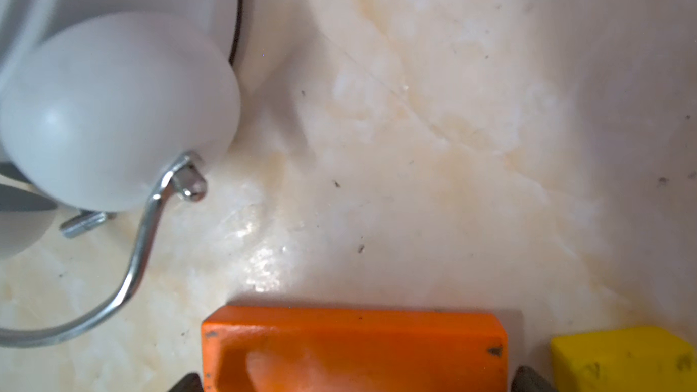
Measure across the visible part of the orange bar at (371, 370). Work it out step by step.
True size ≈ 8.9 cm
Edges: (203, 365), (507, 375)
Apparent size = √((507 - 203)² + (375 - 365)²) = 304 px
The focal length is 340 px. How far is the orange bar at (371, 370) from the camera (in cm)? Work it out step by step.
Depth = focal length × true size / apparent size = 340 × 8.9 / 304 = 10.0 cm
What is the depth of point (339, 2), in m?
0.107
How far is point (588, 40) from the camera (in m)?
0.097
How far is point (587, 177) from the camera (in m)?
0.099
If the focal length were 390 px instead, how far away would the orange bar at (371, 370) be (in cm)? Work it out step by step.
Depth = focal length × true size / apparent size = 390 × 8.9 / 304 = 11.4 cm
